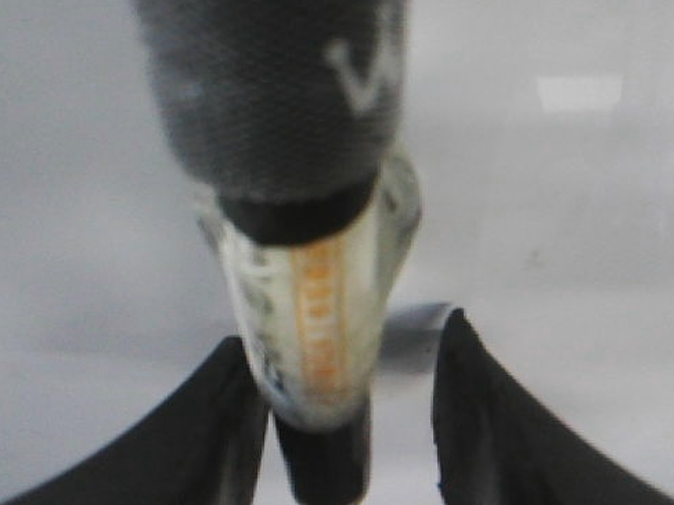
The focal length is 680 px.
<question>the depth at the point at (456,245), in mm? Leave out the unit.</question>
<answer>138</answer>
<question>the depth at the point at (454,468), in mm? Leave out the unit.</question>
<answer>111</answer>
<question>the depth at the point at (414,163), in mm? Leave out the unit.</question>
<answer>127</answer>
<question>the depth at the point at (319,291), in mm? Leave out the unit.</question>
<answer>74</answer>
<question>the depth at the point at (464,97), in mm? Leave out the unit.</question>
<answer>119</answer>
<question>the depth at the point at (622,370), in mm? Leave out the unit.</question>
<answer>158</answer>
